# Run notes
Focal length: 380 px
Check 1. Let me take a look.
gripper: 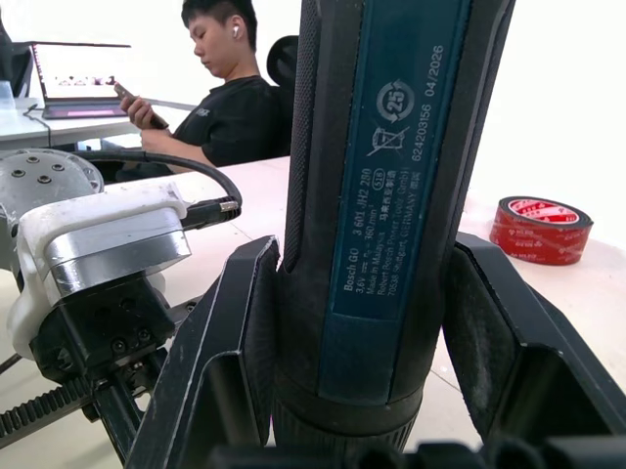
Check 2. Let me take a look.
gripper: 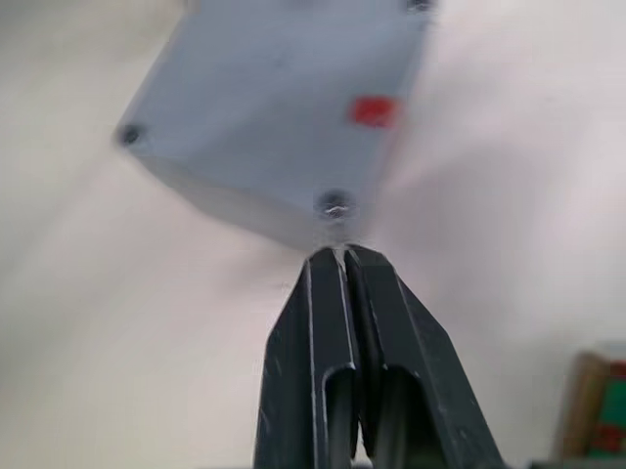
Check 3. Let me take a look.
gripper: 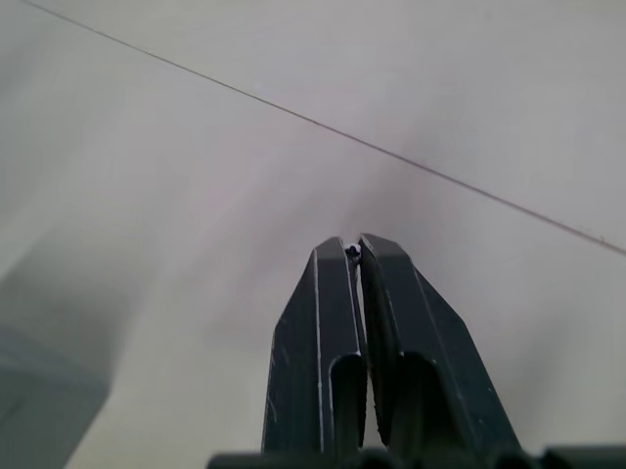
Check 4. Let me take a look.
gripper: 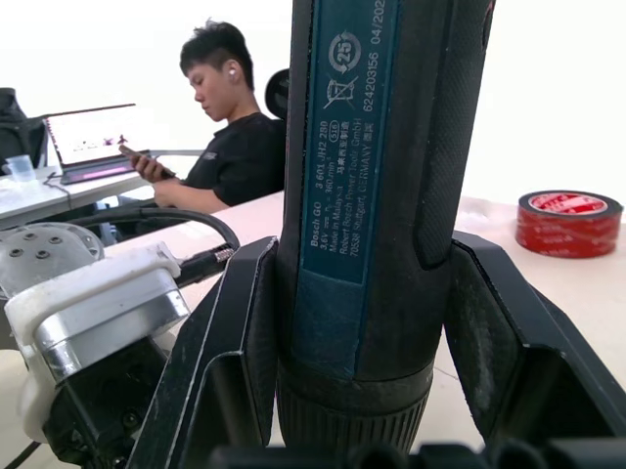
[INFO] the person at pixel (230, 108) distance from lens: 1079 mm
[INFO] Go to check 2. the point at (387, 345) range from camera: 61 mm
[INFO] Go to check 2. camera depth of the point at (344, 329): 63 mm
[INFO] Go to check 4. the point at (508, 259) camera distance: 74 mm
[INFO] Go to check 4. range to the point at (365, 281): 70 mm
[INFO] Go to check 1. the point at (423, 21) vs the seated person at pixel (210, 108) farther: the seated person at pixel (210, 108)
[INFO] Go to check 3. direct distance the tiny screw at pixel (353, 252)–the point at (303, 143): 126 mm
